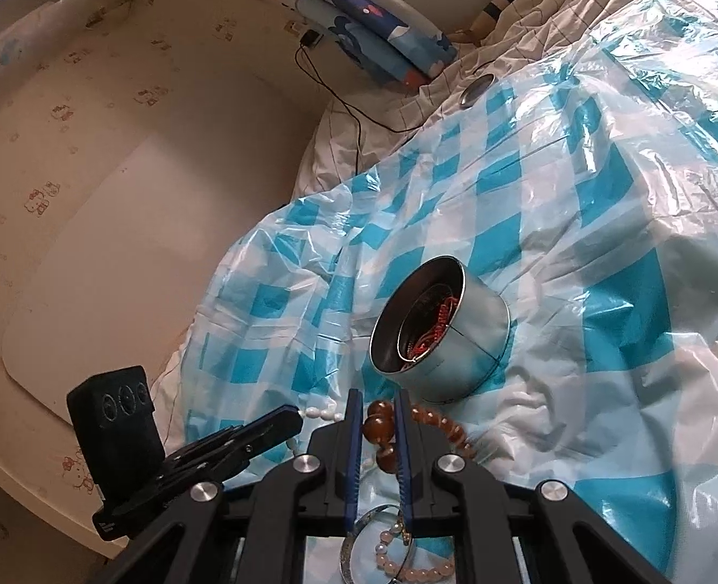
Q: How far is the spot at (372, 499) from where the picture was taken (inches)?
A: 8.1 in or so.
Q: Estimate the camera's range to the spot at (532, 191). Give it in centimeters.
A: The camera is 26.1 cm from the spot at (532, 191).
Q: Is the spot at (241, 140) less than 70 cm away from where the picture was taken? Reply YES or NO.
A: NO
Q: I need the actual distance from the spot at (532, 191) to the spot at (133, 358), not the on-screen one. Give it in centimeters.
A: Estimated: 91.0 cm.
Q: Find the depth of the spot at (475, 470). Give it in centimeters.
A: I'd estimate 7.0 cm.
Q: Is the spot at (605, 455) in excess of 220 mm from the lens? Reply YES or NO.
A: NO
